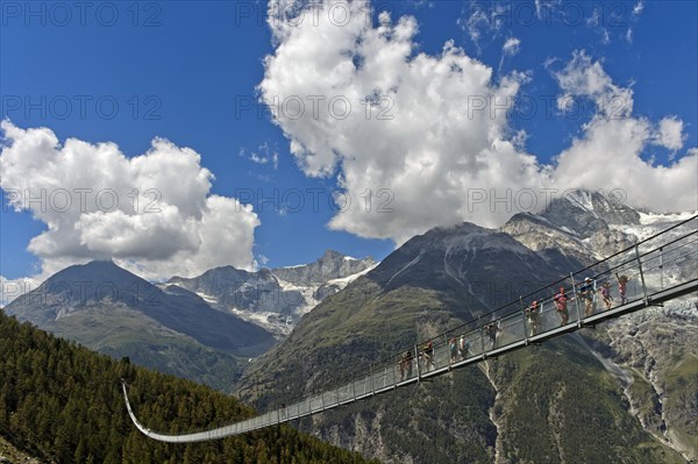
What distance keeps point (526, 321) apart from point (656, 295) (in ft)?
29.4

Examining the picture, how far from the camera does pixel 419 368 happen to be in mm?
42281

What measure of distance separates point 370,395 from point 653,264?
2798 cm

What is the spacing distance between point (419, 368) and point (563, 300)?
14494mm

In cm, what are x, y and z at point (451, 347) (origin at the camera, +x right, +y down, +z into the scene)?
(738, 826, 3928)

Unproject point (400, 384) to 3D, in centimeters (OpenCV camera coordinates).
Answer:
(414, 1220, 4384)

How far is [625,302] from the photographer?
2770 centimetres

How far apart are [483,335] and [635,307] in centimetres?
1129

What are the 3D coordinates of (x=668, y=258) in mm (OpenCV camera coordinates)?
(14208, 1190, 24375)

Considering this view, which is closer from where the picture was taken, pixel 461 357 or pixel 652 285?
pixel 652 285

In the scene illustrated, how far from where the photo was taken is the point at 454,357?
3912cm

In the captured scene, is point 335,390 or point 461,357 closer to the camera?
point 461,357

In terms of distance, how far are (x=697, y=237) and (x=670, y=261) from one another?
1466mm

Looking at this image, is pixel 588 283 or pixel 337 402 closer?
pixel 588 283

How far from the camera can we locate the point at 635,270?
1058 inches

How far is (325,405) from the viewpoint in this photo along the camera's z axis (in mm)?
56781

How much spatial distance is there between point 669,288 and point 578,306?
5774 millimetres

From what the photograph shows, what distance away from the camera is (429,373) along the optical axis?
4081cm

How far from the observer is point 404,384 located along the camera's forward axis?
43.3 metres

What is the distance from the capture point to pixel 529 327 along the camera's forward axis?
3372 cm

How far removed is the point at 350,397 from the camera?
51094mm

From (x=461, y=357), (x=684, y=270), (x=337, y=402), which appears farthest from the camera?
(x=337, y=402)

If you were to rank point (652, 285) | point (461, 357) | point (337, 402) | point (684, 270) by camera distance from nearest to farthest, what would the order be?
1. point (684, 270)
2. point (652, 285)
3. point (461, 357)
4. point (337, 402)
